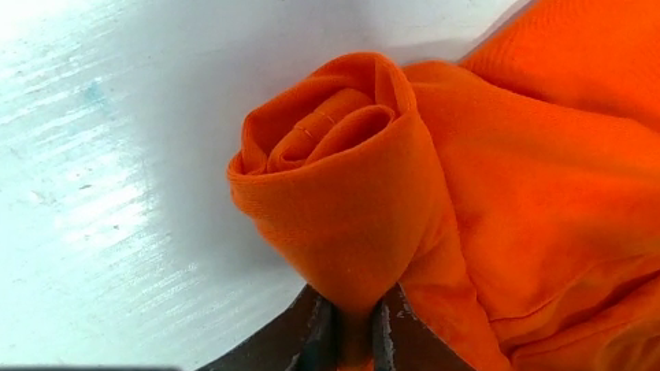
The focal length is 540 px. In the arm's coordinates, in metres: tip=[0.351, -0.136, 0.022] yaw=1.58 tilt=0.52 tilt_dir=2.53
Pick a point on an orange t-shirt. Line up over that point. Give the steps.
Orange t-shirt: pixel (589, 196)
Going straight down, the gripper lands at: (348, 258)
Gap right in the image ≈ 0.072 m
Gap up in the image ≈ 0.016 m
Image right, in the arm's axes = (cos(yaw), sin(yaw)) = (cos(1.58), sin(1.58)) = (-0.009, 1.000)
Image up, in the arm's axes = (-sin(yaw), cos(yaw)) = (-1.000, -0.009)
Move = gap right * image right + gap up * image up = 0.072 * (-0.009, 1.000) + 0.016 * (-1.000, -0.009) = (-0.017, 0.072) m
Goal = tip + move = (0.351, -0.136) + (-0.017, 0.072) = (0.334, -0.064) m
Distance to move = sqrt((-0.017)^2 + 0.072^2) = 0.074 m
Lined up to begin with (within 0.02 m)? 0.074 >= 0.02, so no
